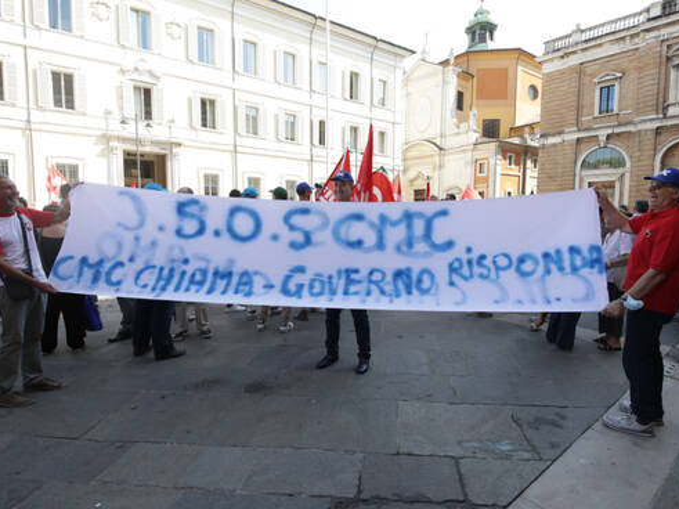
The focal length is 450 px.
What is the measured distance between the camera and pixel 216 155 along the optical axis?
27424 mm

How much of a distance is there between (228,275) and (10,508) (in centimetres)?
210

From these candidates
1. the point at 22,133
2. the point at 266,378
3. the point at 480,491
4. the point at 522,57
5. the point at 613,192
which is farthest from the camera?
the point at 522,57

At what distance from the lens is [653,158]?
25.8 metres

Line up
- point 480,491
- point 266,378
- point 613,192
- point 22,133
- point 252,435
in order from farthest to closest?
point 613,192, point 22,133, point 266,378, point 252,435, point 480,491

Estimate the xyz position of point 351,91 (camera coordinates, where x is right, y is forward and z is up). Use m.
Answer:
(0.97, 33.04, 11.90)

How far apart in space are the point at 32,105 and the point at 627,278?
2574 centimetres

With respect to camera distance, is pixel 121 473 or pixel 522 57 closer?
pixel 121 473

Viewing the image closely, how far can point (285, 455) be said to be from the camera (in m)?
2.94

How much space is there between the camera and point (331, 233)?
160 inches

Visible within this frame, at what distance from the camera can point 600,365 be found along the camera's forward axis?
4.56 metres

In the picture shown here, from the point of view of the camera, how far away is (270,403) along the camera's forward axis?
377 cm

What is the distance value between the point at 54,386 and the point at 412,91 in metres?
46.1

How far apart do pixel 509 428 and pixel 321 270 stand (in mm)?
1972

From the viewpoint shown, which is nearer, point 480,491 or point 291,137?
point 480,491

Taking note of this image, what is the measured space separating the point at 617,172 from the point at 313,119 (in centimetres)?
2022

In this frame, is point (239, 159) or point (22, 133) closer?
point (22, 133)

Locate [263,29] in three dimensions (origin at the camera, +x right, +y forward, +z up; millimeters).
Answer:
(-4714, 28644, 14102)

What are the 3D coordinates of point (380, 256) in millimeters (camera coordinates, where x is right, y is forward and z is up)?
(372, 3959, -19)

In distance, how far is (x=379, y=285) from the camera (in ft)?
12.8

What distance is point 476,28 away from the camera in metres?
52.5

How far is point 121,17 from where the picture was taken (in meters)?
23.8

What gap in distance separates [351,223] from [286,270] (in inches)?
28.3
